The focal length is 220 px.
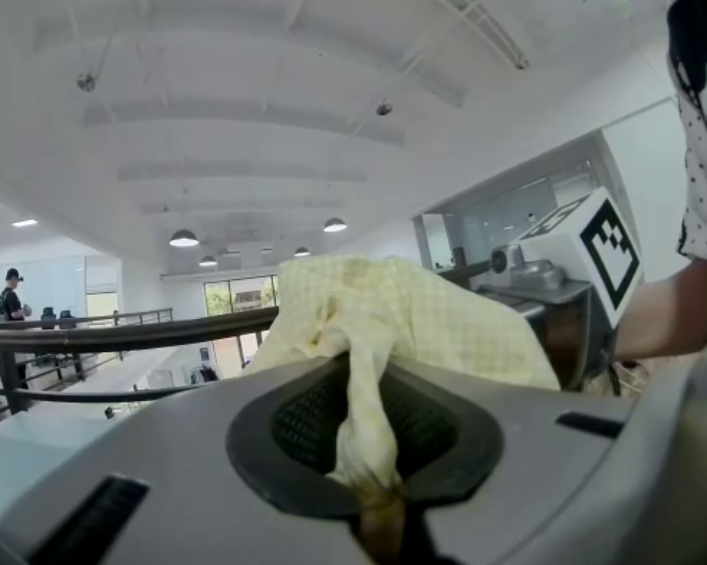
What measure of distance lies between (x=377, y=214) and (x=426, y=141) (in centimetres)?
242.1

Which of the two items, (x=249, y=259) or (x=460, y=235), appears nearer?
(x=460, y=235)

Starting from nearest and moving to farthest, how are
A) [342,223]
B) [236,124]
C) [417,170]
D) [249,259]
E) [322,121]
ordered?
[236,124] → [322,121] → [417,170] → [342,223] → [249,259]

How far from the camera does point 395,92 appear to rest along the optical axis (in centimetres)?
269.0

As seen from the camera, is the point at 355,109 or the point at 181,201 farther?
the point at 181,201

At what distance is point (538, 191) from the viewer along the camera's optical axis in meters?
3.645

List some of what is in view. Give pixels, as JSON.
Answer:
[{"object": "fabric", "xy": [428, 319]}]

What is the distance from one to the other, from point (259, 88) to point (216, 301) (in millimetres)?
6351

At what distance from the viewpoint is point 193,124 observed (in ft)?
8.297

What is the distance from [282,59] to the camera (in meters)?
1.849

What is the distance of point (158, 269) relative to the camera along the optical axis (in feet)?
18.282

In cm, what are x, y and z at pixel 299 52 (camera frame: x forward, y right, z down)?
(173.5, -69.5, -276.8)

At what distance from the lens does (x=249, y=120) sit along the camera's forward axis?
2.705 metres

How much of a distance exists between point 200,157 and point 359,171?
12.544 feet

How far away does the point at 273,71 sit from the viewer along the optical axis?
6.587ft

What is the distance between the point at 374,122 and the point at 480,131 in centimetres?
198.0

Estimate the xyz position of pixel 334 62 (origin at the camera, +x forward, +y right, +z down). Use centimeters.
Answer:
(202.0, -28.6, -291.4)

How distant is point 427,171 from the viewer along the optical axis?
401.4 centimetres
